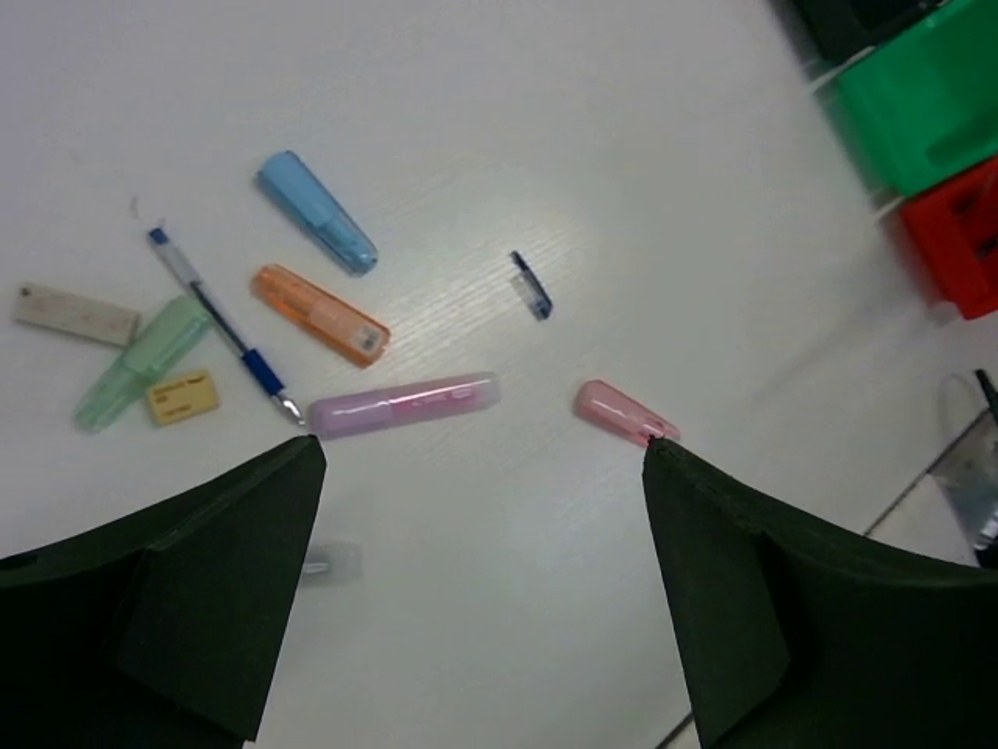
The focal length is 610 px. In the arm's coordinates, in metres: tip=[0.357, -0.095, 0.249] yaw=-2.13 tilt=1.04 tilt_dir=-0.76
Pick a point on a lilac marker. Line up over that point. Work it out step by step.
Lilac marker: at (421, 401)
Spot straight below the gripper: (369, 455)
Offset right in the image ≈ 0.030 m
Offset up in the image ≈ 0.033 m
Image right, in the arm's axes = (cos(yaw), sin(yaw)) = (cos(-2.13), sin(-2.13)) = (-0.531, -0.848)
Image up, in the arm's axes = (-sin(yaw), cos(yaw)) = (0.848, -0.531)
Move = offset right × image right + offset up × image up = 0.030 × (-0.531, -0.848) + 0.033 × (0.848, -0.531) = (0.012, -0.043) m
Target = tip + move = (0.357, -0.095) + (0.012, -0.043) = (0.369, -0.138) m
Distance to move = √(0.012² + (-0.043)²) = 0.045 m
Lined up before moving (within 0.02 m)? 0.045 ≥ 0.02, so no
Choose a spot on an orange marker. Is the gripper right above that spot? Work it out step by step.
Orange marker: at (340, 326)
Spot straight below the gripper: (369, 455)
Offset right in the image ≈ -0.019 m
Offset up in the image ≈ 0.076 m
Image right, in the arm's axes = (cos(yaw), sin(yaw)) = (cos(-2.13), sin(-2.13)) = (-0.531, -0.848)
Image up, in the arm's axes = (-sin(yaw), cos(yaw)) = (0.848, -0.531)
Move = offset right × image right + offset up × image up = -0.019 × (-0.531, -0.848) + 0.076 × (0.848, -0.531) = (0.075, -0.024) m
Target = tip + move = (0.357, -0.095) + (0.075, -0.024) = (0.432, -0.119) m
Distance to move = √(0.075² + (-0.024)²) = 0.079 m
Lined up (within 0.02 m)? 0.079 ≥ 0.02, so no
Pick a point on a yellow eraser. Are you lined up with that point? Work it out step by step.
Yellow eraser: at (178, 398)
Spot straight below the gripper: (369, 455)
Offset right in the image ≈ -0.105 m
Offset up in the image ≈ 0.031 m
Image right, in the arm's axes = (cos(yaw), sin(yaw)) = (cos(-2.13), sin(-2.13)) = (-0.531, -0.848)
Image up, in the arm's axes = (-sin(yaw), cos(yaw)) = (0.848, -0.531)
Move = offset right × image right + offset up × image up = -0.105 × (-0.531, -0.848) + 0.031 × (0.848, -0.531) = (0.082, 0.073) m
Target = tip + move = (0.357, -0.095) + (0.082, 0.073) = (0.439, -0.022) m
Distance to move = √(0.082² + 0.073²) = 0.110 m
Lined up (within 0.02 m)? 0.110 ≥ 0.02, so no
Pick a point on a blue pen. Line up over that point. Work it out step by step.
Blue pen: at (164, 248)
Spot straight below the gripper: (369, 455)
Offset right in the image ≈ -0.117 m
Offset up in the image ≈ 0.115 m
Image right, in the arm's axes = (cos(yaw), sin(yaw)) = (cos(-2.13), sin(-2.13)) = (-0.531, -0.848)
Image up, in the arm's axes = (-sin(yaw), cos(yaw)) = (0.848, -0.531)
Move = offset right × image right + offset up × image up = -0.117 × (-0.531, -0.848) + 0.115 × (0.848, -0.531) = (0.160, 0.038) m
Target = tip + move = (0.357, -0.095) + (0.160, 0.038) = (0.517, -0.057) m
Distance to move = √(0.160² + 0.038²) = 0.164 m
Lined up before moving (within 0.02 m)? 0.164 ≥ 0.02, so no
